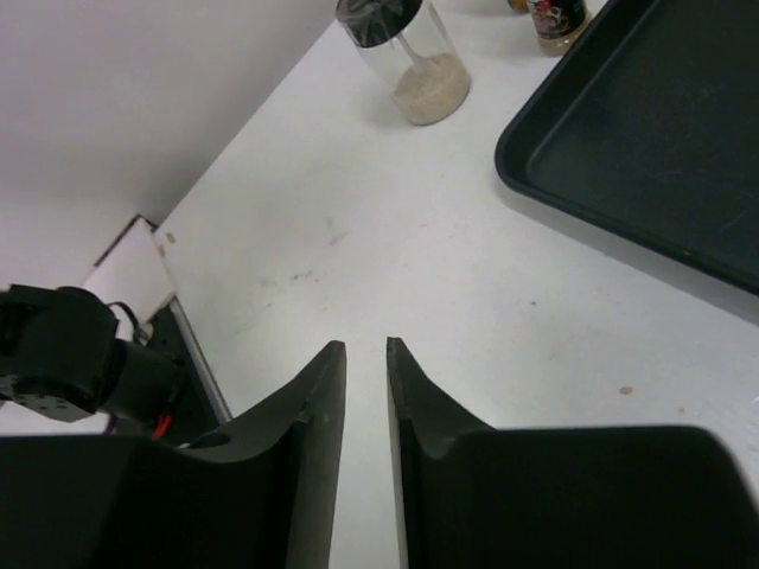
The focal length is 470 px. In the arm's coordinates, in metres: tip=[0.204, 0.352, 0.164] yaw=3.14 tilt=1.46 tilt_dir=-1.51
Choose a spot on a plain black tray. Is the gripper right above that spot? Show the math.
Plain black tray: pixel (636, 139)
Where the gripper would land: (514, 445)
Offset right in the picture ≈ 0.111 m
Offset up in the picture ≈ 0.169 m
Picture right, in the arm's axes = (cos(yaw), sin(yaw)) = (cos(3.14), sin(3.14)) = (-1.000, 0.002)
Picture up, in the arm's axes = (-sin(yaw), cos(yaw)) = (-0.002, -1.000)
Move = offset right · picture right + offset up · picture up = 0.111 · (-1.000, 0.002) + 0.169 · (-0.002, -1.000) = (-0.111, -0.169) m
New position = tip + move = (0.204, 0.352) + (-0.111, -0.169) = (0.093, 0.183) m
Length of the move = √((-0.111)² + (-0.169)²) = 0.202 m
Lined up (within 0.02 m)? 0.202 ≥ 0.02, so no
